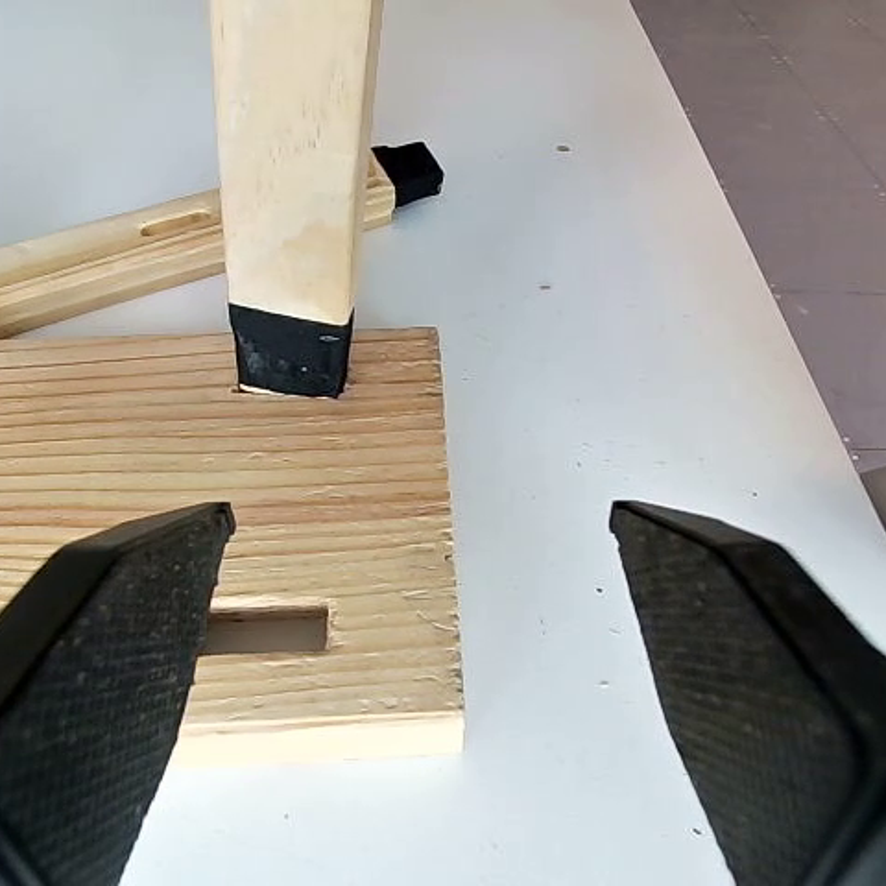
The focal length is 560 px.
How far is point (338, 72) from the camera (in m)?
0.134
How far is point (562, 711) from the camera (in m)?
0.154
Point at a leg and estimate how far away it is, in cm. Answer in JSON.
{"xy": [296, 59], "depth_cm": 13.2}
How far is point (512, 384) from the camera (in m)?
0.226
